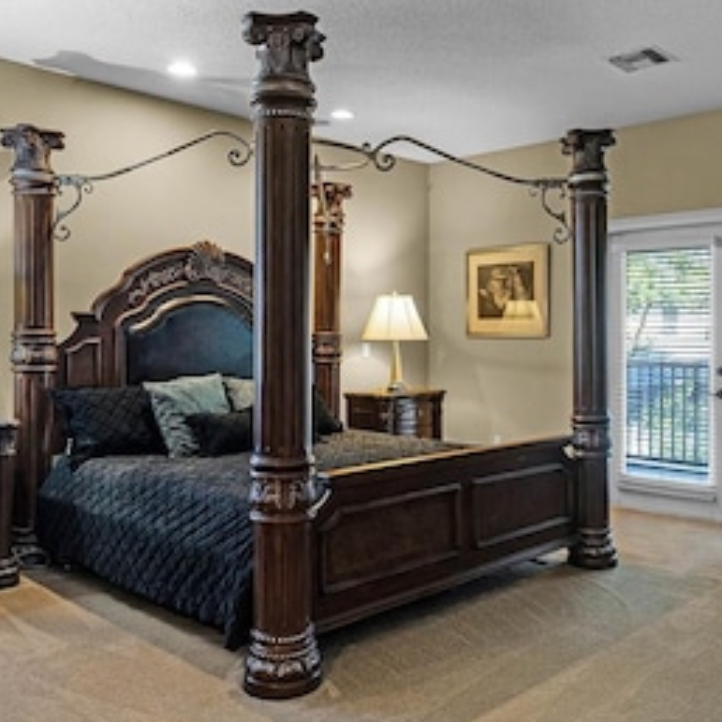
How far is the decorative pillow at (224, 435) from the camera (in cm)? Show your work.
Edges: (187, 425), (253, 425)
Physical size ≈ 35.1 cm
Apparent size = 253 − 187 = 66 px
Focal length ≈ 840 px
Distance from the camera = focal length × physical size / apparent size = 840 × 35.1 / 66 = 446.7 cm
